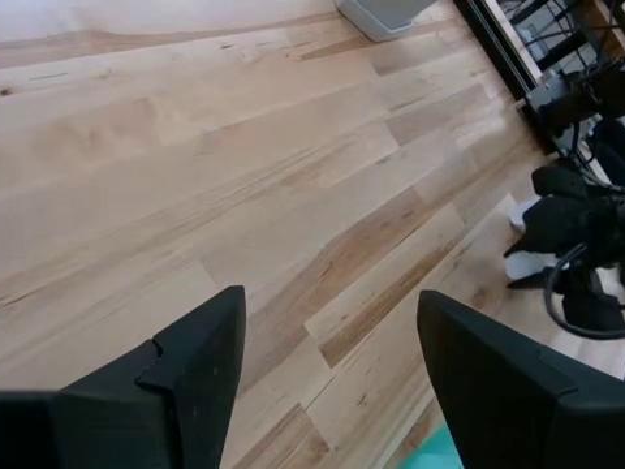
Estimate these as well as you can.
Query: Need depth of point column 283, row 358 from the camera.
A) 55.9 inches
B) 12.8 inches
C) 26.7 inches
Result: B) 12.8 inches
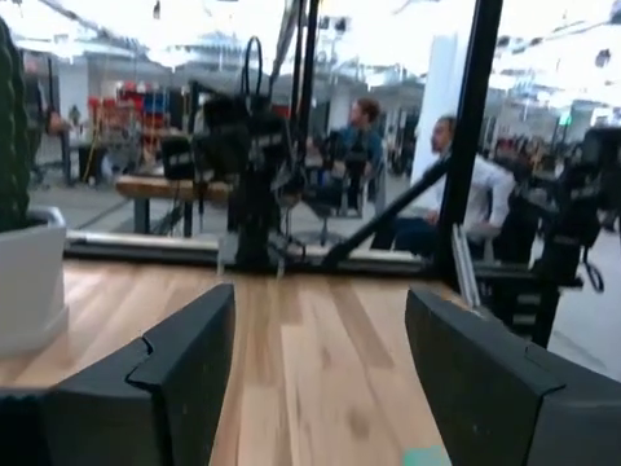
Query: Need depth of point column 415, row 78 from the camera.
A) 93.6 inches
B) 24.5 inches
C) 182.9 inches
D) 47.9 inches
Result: C) 182.9 inches
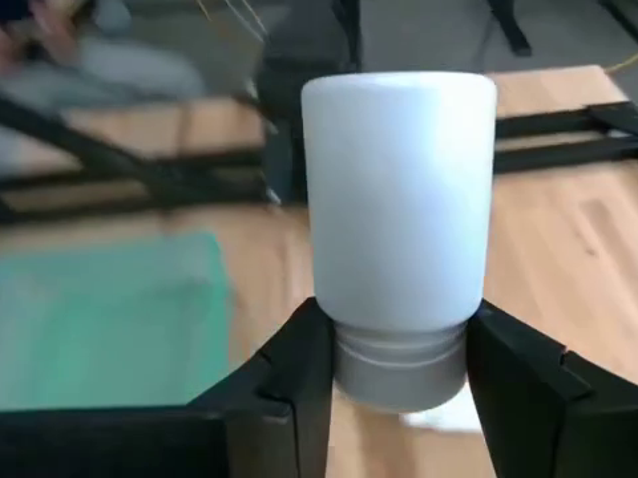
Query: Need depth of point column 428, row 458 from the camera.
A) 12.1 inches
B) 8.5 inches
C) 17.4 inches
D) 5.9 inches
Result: A) 12.1 inches
